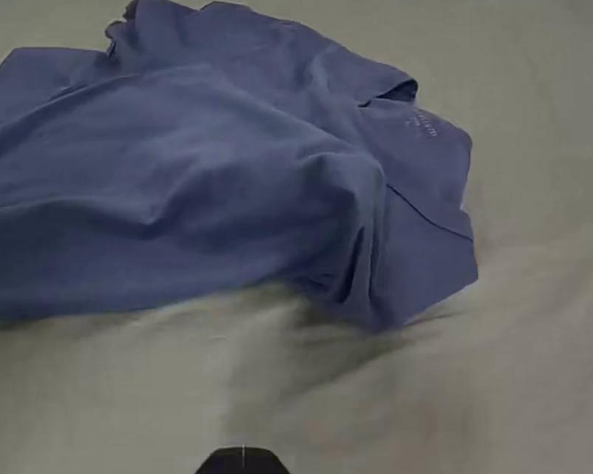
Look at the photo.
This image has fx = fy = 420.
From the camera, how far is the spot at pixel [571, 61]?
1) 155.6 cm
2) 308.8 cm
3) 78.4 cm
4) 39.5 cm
4)
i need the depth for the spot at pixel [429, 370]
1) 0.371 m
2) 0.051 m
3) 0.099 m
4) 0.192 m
4)
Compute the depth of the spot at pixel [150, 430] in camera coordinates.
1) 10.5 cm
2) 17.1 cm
2)
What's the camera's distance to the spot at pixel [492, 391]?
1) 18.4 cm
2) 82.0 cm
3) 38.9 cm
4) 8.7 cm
1)
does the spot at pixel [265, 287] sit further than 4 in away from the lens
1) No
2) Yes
2)
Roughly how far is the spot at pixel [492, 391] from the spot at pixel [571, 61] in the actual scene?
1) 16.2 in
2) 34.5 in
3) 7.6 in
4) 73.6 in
1)
